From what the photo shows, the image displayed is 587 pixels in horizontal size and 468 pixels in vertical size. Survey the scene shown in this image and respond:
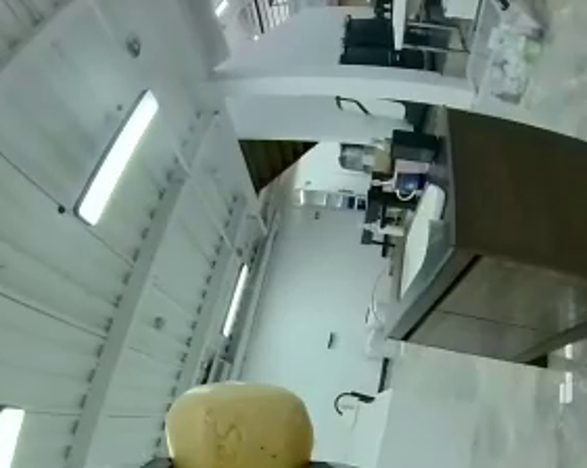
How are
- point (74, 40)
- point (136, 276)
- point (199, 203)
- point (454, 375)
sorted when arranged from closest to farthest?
1. point (74, 40)
2. point (454, 375)
3. point (136, 276)
4. point (199, 203)

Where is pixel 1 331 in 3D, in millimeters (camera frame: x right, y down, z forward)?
(-1749, 501, 1339)

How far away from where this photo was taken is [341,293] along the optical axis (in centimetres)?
523.1

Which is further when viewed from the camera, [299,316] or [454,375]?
[299,316]

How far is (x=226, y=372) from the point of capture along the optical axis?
171.03 inches

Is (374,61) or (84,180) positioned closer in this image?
(84,180)

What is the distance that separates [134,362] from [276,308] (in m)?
2.79

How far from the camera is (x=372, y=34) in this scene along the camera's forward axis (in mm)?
3717

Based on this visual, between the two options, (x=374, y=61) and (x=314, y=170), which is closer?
(x=374, y=61)

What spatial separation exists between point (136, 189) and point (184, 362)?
241.5 cm

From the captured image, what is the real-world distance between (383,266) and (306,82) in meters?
3.35

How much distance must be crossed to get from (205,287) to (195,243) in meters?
0.78

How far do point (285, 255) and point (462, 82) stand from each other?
3709 millimetres

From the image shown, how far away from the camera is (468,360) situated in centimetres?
200.4

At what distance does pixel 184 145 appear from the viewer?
11.185 ft

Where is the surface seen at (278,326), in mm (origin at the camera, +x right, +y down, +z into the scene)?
(-218, 1518, 5026)

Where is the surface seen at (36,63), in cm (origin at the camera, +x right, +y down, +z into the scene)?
(-150.7, -115.9, 153.0)

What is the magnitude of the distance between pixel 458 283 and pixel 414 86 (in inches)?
106.03

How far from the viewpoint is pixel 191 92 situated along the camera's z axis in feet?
11.21

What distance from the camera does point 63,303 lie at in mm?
1859

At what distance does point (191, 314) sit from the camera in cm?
389.8

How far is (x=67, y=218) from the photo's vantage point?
190.1 cm

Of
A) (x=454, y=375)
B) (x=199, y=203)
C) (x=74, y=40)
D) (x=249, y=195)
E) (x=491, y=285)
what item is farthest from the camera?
(x=249, y=195)
